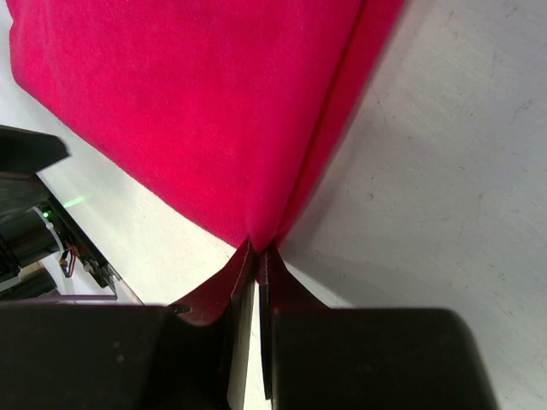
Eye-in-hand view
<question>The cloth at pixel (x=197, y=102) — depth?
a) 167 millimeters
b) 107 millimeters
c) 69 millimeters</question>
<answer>b) 107 millimeters</answer>
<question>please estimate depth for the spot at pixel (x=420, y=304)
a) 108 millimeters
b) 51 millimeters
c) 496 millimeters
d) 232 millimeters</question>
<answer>a) 108 millimeters</answer>
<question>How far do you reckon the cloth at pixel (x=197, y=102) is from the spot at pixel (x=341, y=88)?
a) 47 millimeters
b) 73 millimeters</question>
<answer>a) 47 millimeters</answer>
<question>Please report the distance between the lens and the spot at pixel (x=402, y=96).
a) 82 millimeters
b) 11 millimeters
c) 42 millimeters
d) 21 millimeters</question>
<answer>a) 82 millimeters</answer>
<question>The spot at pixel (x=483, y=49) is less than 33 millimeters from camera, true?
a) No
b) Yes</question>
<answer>a) No</answer>
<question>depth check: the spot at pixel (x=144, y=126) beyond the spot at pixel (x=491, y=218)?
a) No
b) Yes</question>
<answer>b) Yes</answer>
